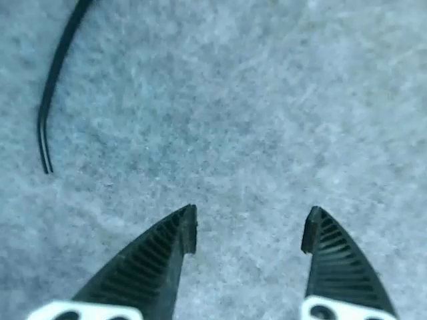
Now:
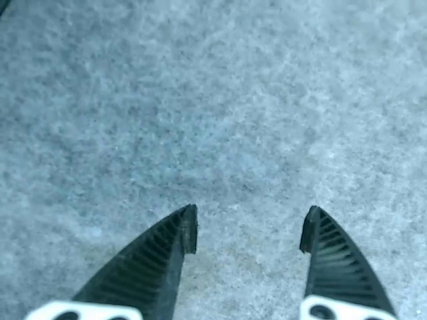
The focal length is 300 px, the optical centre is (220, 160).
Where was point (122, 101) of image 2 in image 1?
[159, 107]
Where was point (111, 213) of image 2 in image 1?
[133, 205]
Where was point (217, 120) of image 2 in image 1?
[241, 136]
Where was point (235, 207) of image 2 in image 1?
[244, 215]
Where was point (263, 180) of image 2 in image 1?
[273, 194]
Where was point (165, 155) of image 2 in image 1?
[190, 161]
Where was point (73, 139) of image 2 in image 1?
[109, 135]
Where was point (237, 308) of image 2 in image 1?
[232, 305]
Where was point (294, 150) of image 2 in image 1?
[304, 171]
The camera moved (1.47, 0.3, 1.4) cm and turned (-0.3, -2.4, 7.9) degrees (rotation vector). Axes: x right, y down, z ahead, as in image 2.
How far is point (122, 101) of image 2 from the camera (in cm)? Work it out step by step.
Same point in image 1: (159, 107)
Lens distortion: small
Without the rotation = (159, 107) rotated by (0.3, 2.4, -7.9) degrees = (165, 114)
Shift in x = 165 - 122 = 43 px
Pixels from centre = 165 - 220 = -55 px
Depth = (focal length × move right - pixels from centre × move ahead) / shift = (300 × 1.47 - (-55) × 1.4) / 43 = (441 - (-77)) / 43 = 518 / 43 = 12.0 cm
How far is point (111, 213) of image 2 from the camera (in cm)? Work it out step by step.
Same point in image 1: (133, 205)
Lens distortion: small
Without the rotation = (133, 205) rotated by (0.3, 2.4, -7.9) degrees = (153, 213)
Shift in x = 153 - 111 = 42 px
Pixels from centre = 153 - 220 = -67 px
Depth = (focal length × move right - pixels from centre × move ahead) / shift = (300 × 1.47 - (-67) × 1.4) / 42 = (441 - (-93.8)) / 42 = 534.8 / 42 = 12.7 cm
